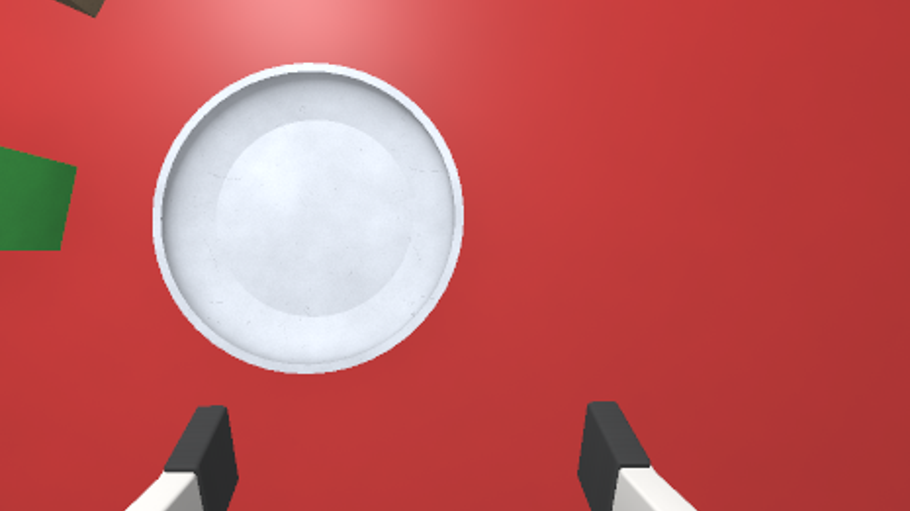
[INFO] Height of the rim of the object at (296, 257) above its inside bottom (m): 0.016
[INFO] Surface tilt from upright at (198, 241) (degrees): 67
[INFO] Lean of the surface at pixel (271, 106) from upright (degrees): 64
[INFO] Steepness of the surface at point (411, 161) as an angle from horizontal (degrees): 21
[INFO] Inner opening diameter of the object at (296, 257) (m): 0.136
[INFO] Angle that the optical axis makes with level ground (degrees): 85
